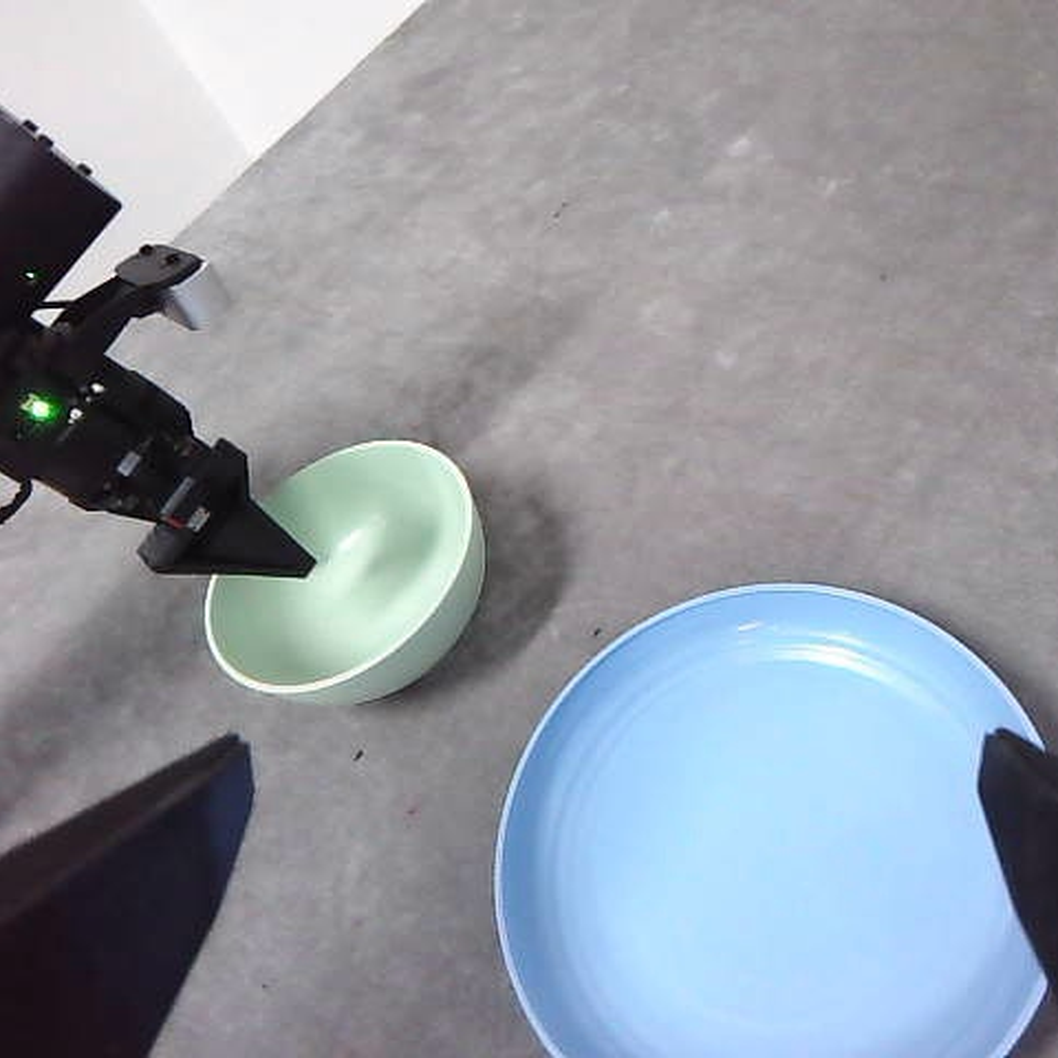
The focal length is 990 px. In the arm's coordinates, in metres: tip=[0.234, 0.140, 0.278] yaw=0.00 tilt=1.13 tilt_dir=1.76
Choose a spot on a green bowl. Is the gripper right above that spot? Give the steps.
Green bowl: pixel (344, 578)
Where the gripper would land: below the picture
Error right in the picture: about -0.236 m
Error up in the picture: about 0.260 m
Picture right, in the arm's axes = (cos(yaw), sin(yaw)) = (cos(0.00), sin(0.00)) = (1.000, 0.000)
Picture up, in the arm's axes = (-sin(yaw), cos(yaw)) = (0.000, 1.000)
Move = error right * picture right + error up * picture up = -0.236 * (1.000, 0.000) + 0.260 * (0.000, 1.000) = (-0.236, 0.260) m
Target = tip + move = (0.234, 0.140) + (-0.236, 0.260) = (-0.002, 0.400) m
Distance to move = sqrt((-0.236)^2 + 0.260^2) = 0.351 m
Lined up (within 0.02 m)? 0.351 >= 0.02, so no
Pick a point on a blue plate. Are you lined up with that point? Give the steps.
Blue plate: pixel (774, 827)
Where the gripper would land: below the picture
Error right in the picture: about -0.029 m
Error up in the picture: about 0.099 m
Picture right, in the arm's axes = (cos(yaw), sin(yaw)) = (cos(0.00), sin(0.00)) = (1.000, 0.000)
Picture up, in the arm's axes = (-sin(yaw), cos(yaw)) = (0.000, 1.000)
Move = error right * picture right + error up * picture up = -0.029 * (1.000, 0.000) + 0.099 * (0.000, 1.000) = (-0.029, 0.099) m
Target = tip + move = (0.234, 0.140) + (-0.029, 0.099) = (0.205, 0.239) m
Distance to move = sqrt((-0.029)^2 + 0.099^2) = 0.103 m
Lined up (within 0.02 m)? 0.103 >= 0.02, so no
